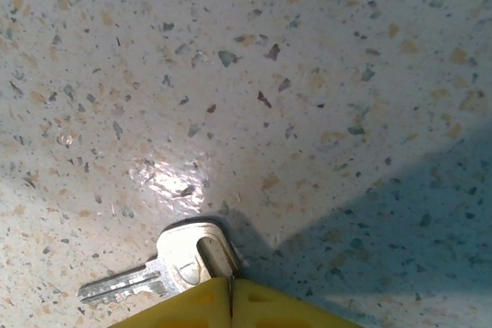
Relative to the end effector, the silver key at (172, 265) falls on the left.
